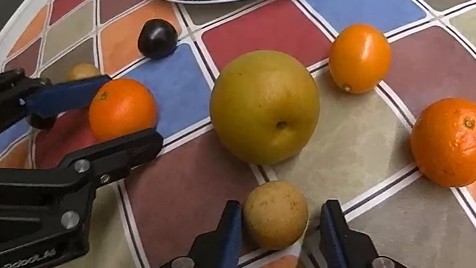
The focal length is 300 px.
To drag a cursor across this photo from the orange located at (452, 135) to the small brown round fruit located at (276, 213), which way would you move the mouse, right or left?
Answer: Left
If a vertical crop line were drawn between the small brown round fruit located at (276, 213) and the orange located at (452, 135), which side, right or left, should you keep to retain the small brown round fruit located at (276, 213)?
Answer: Left
